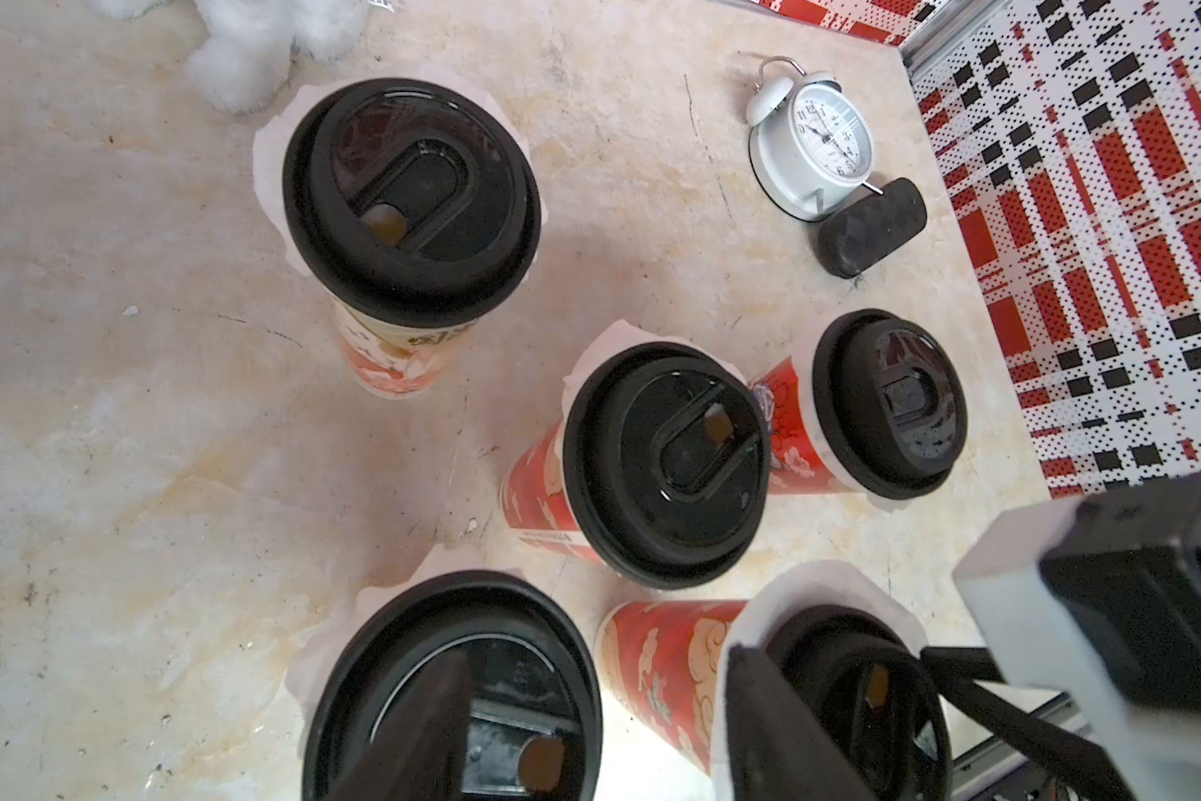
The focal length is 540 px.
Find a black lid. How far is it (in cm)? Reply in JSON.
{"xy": [407, 175], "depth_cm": 18.5}
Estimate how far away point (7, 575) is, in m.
0.253
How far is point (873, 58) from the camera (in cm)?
68.5
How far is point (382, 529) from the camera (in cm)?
32.2
